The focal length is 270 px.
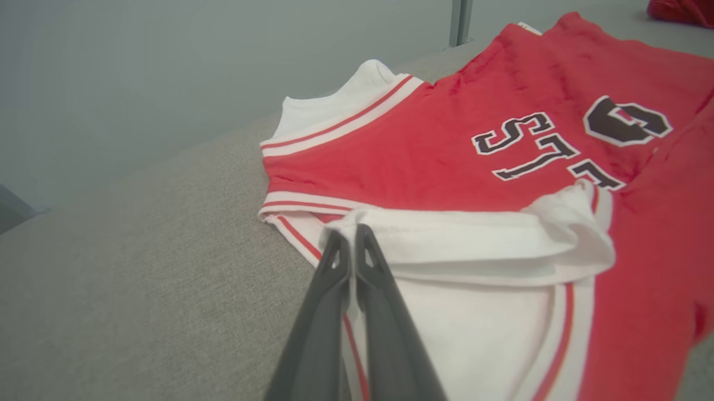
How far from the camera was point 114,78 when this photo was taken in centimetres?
41.1

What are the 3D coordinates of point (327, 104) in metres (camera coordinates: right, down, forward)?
(-0.027, -0.104, 0.260)

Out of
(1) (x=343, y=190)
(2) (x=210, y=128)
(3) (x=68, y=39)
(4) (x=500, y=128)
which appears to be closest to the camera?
(1) (x=343, y=190)

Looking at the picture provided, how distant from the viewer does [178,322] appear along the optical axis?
0.441 ft

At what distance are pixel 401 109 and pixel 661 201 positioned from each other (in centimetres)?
17.3

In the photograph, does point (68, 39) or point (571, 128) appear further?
point (68, 39)

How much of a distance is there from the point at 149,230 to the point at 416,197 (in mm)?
181

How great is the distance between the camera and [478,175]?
0.554 feet

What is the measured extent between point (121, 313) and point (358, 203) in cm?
14.2

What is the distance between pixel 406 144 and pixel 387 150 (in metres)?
0.01

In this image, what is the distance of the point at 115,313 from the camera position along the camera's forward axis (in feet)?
0.47

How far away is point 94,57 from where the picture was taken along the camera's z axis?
384mm

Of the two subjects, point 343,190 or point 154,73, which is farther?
point 154,73

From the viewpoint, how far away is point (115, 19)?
0.37 meters

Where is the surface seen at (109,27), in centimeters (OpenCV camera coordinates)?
(-35.6, -26.9, 37.2)

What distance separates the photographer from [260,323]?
12.9 cm

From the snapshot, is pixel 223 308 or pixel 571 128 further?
pixel 571 128

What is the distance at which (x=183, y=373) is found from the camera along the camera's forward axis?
0.387 ft

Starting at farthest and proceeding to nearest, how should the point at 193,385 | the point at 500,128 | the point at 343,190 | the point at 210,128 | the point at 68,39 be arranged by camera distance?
1. the point at 210,128
2. the point at 68,39
3. the point at 500,128
4. the point at 343,190
5. the point at 193,385

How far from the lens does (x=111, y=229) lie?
7.67 inches

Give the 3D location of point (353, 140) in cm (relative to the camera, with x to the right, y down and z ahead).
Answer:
(-0.2, -5.6, 20.9)

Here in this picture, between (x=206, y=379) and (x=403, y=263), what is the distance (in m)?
0.10

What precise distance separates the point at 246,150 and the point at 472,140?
0.617 feet
